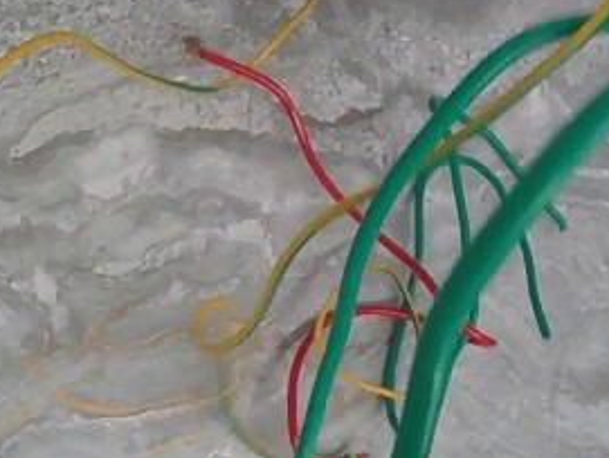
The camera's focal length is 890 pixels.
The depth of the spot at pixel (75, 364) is 8.9 in.
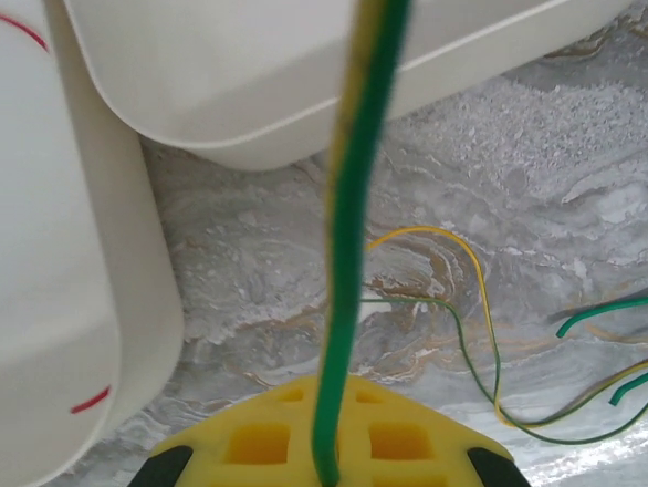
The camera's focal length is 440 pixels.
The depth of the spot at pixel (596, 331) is 8.1 in.
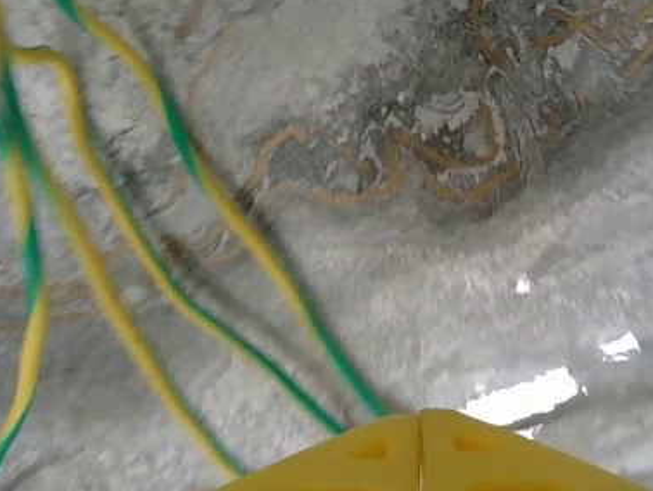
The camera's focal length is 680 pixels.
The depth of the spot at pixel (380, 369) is 5.5 in.
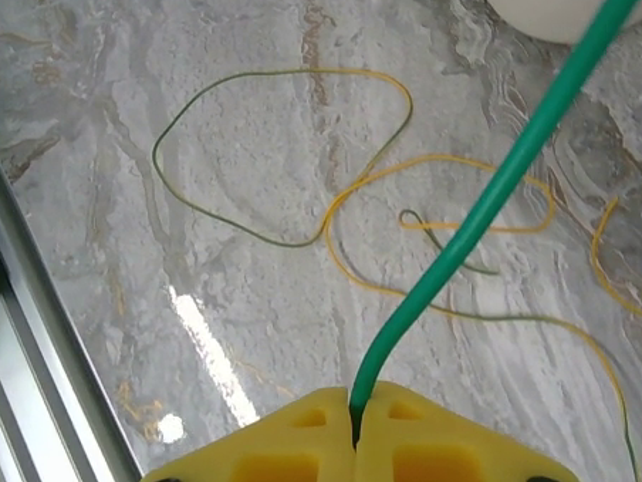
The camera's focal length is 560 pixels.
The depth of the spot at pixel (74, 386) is 12.6 in.
